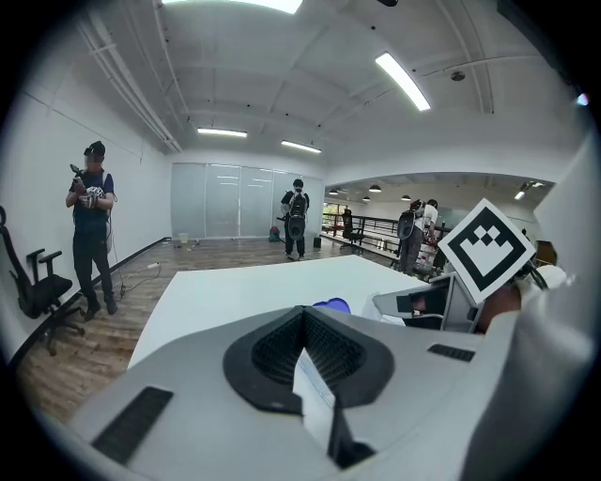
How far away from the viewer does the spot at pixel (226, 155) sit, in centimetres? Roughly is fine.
The depth is 372 centimetres.
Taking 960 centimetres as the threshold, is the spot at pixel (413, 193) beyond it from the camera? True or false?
False.
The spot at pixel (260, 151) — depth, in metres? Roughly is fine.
I'd say 4.10 metres.
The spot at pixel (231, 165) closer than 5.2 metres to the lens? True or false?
True.
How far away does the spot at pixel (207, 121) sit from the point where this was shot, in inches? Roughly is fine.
Somewhere near 113 inches.
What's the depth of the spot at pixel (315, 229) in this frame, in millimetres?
Maybe 5490 millimetres.
